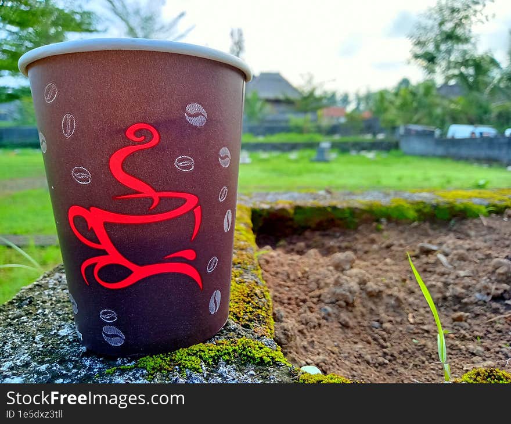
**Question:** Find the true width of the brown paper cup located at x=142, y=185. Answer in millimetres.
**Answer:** 62mm

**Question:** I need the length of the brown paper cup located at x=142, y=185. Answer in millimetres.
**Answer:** 104mm

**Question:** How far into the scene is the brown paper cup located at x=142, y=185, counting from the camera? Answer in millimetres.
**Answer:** 150mm

